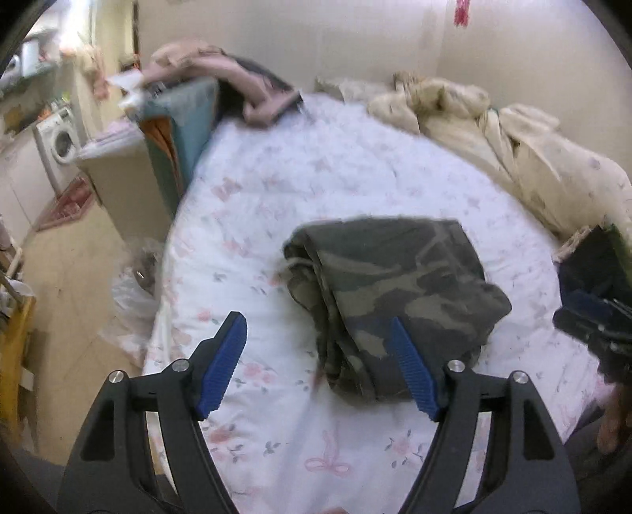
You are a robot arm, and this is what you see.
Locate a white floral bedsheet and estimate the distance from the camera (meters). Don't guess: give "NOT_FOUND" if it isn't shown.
column 300, row 186, 0.52 m

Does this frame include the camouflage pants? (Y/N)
Y

